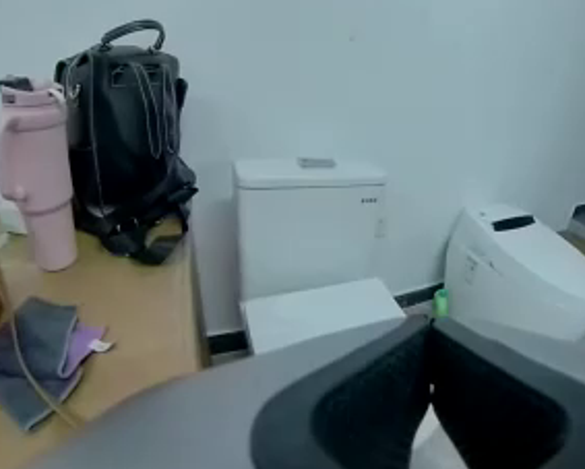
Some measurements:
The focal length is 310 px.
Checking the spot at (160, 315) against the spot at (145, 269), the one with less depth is the spot at (160, 315).
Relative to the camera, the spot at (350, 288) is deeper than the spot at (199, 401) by 72.7 centimetres.
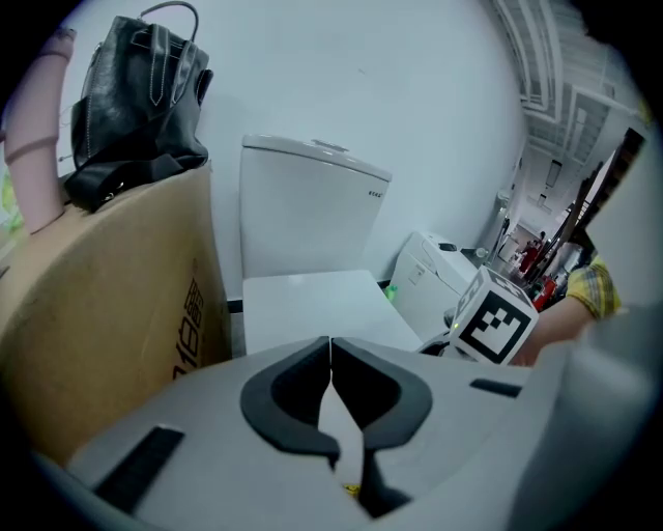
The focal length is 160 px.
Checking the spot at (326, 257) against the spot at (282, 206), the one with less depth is the spot at (282, 206).
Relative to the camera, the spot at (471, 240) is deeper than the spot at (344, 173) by 130.1 centimetres.
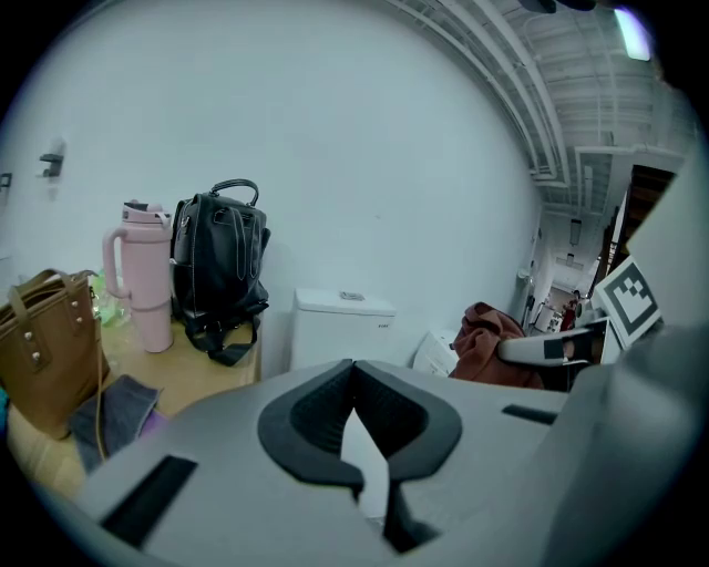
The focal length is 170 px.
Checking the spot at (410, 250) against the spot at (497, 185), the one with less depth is the spot at (410, 250).
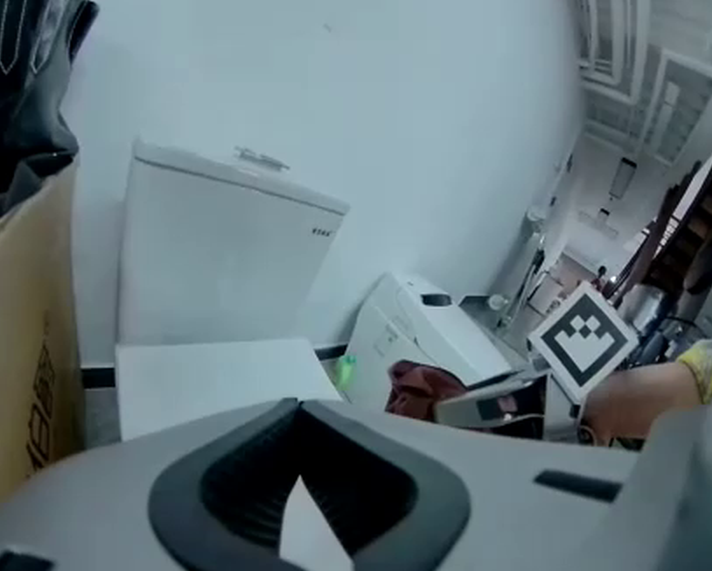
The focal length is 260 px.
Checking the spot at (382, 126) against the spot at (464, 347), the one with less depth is the spot at (382, 126).
